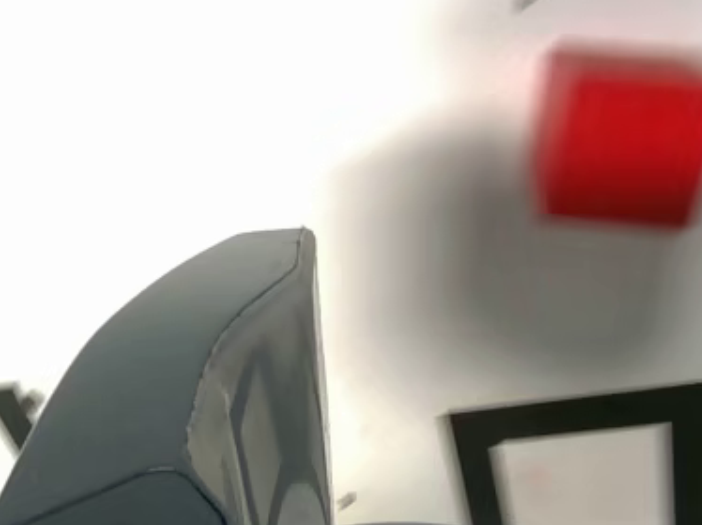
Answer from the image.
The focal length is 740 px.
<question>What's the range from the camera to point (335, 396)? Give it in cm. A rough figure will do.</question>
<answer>Close to 28 cm.</answer>
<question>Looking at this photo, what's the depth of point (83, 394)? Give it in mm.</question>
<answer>Maybe 84 mm.</answer>
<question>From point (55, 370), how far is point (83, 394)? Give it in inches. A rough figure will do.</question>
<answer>My estimate is 9 in.</answer>
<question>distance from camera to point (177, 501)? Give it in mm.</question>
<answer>I'd estimate 70 mm.</answer>
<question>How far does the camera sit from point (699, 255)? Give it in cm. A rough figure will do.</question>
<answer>Estimated at 25 cm.</answer>
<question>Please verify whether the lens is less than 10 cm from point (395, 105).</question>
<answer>No</answer>
